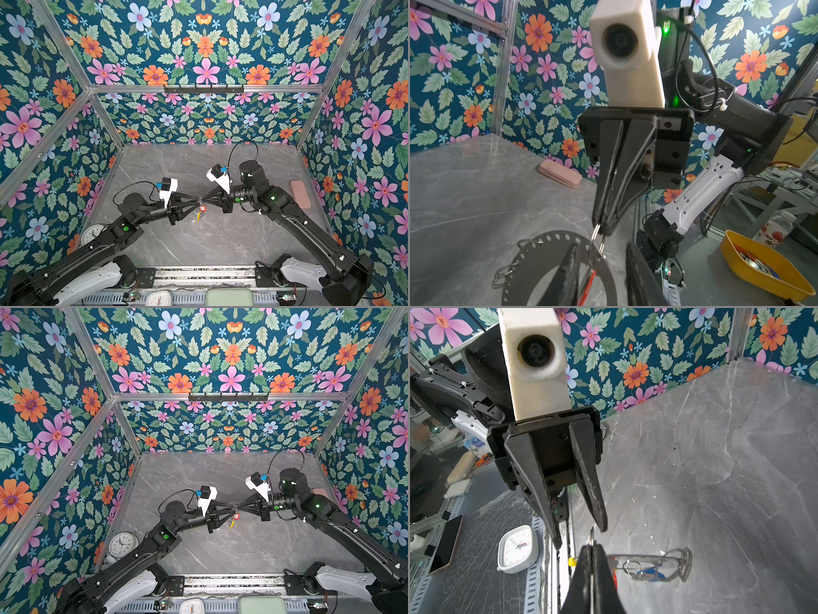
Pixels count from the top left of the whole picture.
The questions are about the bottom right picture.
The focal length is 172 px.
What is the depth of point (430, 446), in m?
1.105
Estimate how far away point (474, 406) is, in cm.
26.4
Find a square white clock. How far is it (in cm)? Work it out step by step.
Pixel: (517, 550)
Edge pixels: (498, 549), (538, 549)
Span in the image = 538 - 498 = 40 px
Physical span: about 10.4 cm
Distance from the camera = focal length * physical span / span in the image = 172 * 10.4 / 40 = 44.7 cm
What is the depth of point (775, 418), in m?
0.440
